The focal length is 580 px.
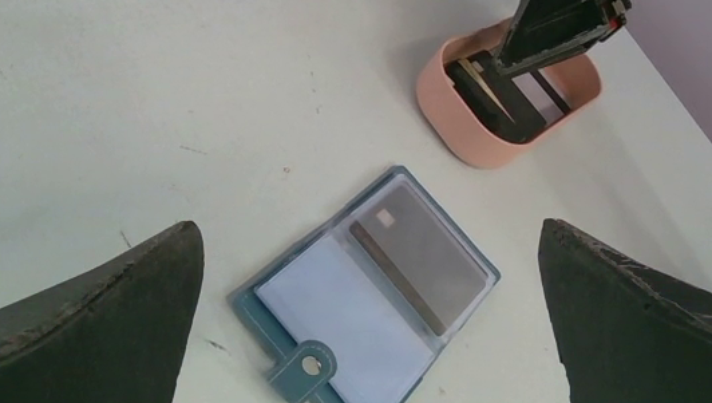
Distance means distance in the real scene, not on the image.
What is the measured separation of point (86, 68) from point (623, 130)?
1.588 feet

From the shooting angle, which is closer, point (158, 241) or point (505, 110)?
point (158, 241)

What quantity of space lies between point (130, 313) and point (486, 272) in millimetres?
301

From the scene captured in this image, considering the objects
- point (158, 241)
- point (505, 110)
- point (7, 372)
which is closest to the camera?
point (7, 372)

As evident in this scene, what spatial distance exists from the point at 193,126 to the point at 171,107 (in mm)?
17

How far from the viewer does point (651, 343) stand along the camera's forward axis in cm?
9.0

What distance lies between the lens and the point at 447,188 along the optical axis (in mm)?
417

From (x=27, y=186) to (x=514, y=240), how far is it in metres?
0.313

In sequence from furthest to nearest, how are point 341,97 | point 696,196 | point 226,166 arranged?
point 696,196 → point 341,97 → point 226,166

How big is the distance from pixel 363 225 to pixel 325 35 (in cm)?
16.3

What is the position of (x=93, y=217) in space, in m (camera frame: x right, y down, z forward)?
(-0.133, 0.008, 0.296)

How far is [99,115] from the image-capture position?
0.321m

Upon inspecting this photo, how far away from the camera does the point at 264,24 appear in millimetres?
407

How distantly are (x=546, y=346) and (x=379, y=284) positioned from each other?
0.447 feet

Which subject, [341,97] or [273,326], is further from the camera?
[341,97]

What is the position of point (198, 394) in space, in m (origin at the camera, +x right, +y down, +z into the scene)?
(-0.075, 0.091, 0.282)

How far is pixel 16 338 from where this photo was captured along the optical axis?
3.14 inches

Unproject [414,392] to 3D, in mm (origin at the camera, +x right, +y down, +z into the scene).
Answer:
(33, 108, 333)

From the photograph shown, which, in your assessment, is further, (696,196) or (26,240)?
(696,196)

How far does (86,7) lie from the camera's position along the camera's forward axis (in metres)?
0.347

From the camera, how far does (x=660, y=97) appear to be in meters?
0.634

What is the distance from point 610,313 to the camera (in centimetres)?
10.5

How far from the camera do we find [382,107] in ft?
1.391
